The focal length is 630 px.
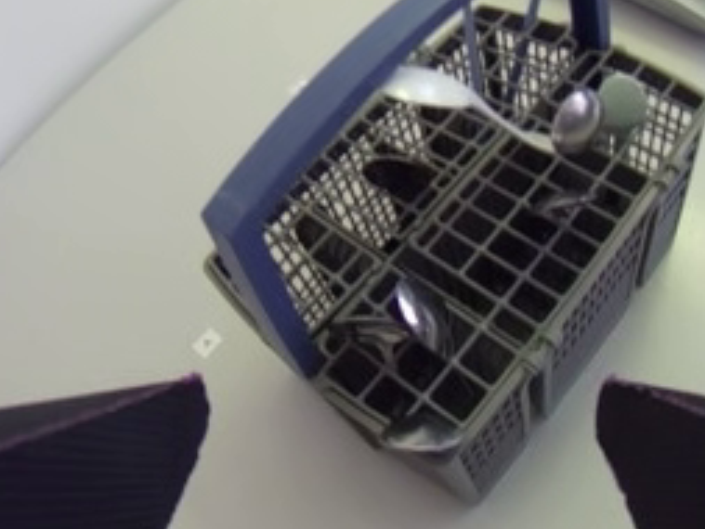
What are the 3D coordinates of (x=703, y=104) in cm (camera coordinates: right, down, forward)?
(16.5, -7.5, 25.8)

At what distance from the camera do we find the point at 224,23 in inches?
24.11

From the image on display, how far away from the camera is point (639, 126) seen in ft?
0.860

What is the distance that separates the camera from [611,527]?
0.935ft

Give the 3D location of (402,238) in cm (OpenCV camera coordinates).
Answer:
(2.1, -1.1, 26.6)

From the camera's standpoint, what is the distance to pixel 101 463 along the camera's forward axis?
7.4 centimetres

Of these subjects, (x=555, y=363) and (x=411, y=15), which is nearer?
(x=411, y=15)

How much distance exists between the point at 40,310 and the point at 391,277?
1.141 ft

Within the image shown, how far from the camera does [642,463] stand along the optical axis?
89 millimetres

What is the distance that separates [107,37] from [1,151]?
173mm

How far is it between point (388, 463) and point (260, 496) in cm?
7.8

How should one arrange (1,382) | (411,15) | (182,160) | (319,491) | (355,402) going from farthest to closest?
(182,160) → (1,382) → (319,491) → (355,402) → (411,15)

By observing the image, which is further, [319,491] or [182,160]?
[182,160]

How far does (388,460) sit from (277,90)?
1.089ft

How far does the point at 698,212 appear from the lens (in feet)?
1.183

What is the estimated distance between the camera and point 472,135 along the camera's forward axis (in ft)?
0.957

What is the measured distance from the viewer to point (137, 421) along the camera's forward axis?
0.271ft

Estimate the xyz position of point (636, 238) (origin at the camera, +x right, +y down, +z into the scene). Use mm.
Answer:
(134, -12, 277)

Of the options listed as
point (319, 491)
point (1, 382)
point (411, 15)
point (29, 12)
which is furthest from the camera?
point (29, 12)

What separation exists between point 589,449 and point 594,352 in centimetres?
5.5

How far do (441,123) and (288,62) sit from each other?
0.295 meters

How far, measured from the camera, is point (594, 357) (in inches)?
13.22

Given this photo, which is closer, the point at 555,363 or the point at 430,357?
the point at 430,357
